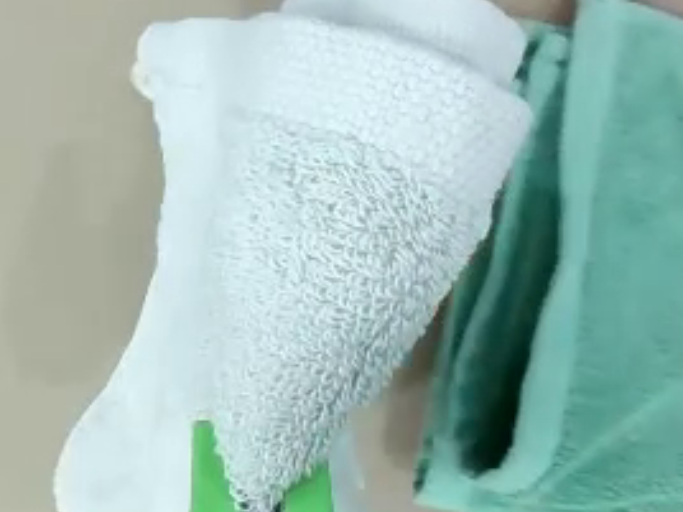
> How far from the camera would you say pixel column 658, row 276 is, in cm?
30.5
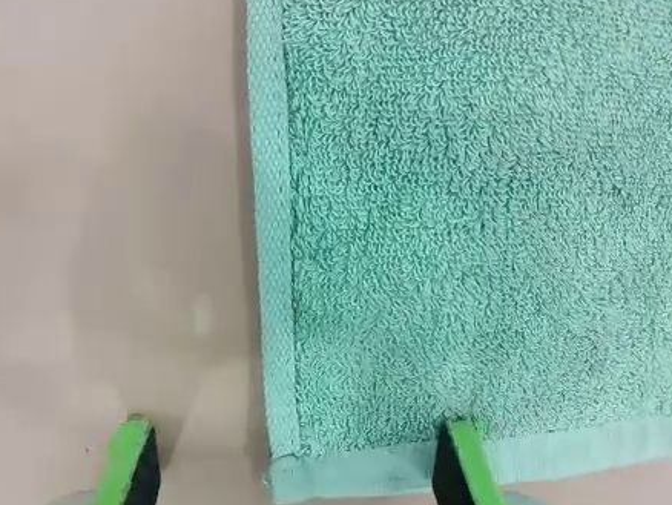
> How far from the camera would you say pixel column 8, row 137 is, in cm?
11.0
